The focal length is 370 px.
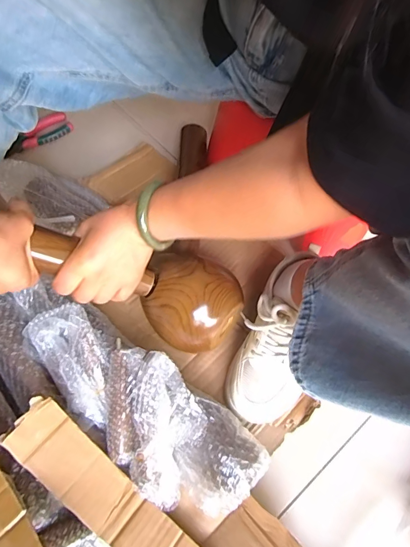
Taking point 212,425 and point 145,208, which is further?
point 212,425

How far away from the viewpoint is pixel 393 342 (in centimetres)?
27.5

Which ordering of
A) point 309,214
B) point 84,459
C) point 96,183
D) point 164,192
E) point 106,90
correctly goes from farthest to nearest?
point 96,183, point 106,90, point 84,459, point 164,192, point 309,214

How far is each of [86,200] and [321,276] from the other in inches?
15.44

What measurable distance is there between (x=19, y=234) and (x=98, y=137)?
0.454 metres

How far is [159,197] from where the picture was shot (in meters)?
0.348

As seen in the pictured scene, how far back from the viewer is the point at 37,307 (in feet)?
1.636

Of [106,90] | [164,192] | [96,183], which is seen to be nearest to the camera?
[164,192]

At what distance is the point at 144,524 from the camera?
422mm

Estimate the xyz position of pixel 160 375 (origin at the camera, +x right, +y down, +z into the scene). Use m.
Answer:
(-0.051, 0.117, 0.422)

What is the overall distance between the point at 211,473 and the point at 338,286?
26.1 centimetres

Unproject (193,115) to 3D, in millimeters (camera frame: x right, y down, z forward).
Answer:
(-22, -306, 712)

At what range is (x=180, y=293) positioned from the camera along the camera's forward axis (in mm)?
442

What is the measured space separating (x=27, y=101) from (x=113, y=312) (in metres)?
0.296

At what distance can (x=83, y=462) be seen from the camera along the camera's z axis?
0.407m

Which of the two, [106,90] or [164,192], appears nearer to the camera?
[164,192]

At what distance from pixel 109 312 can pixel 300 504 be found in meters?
0.362

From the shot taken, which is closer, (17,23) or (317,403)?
(17,23)

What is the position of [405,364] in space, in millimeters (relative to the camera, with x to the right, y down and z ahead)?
(145, 66, 266)

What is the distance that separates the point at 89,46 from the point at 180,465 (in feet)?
1.566

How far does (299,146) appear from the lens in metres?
0.248

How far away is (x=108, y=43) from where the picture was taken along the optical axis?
0.362 meters

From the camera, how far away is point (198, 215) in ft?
1.035
